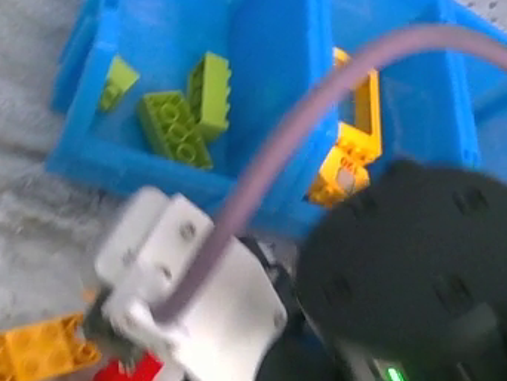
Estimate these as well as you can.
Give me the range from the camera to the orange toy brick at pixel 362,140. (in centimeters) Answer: 51.2 cm
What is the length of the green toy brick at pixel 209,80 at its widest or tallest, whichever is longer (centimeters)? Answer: 6.9 cm
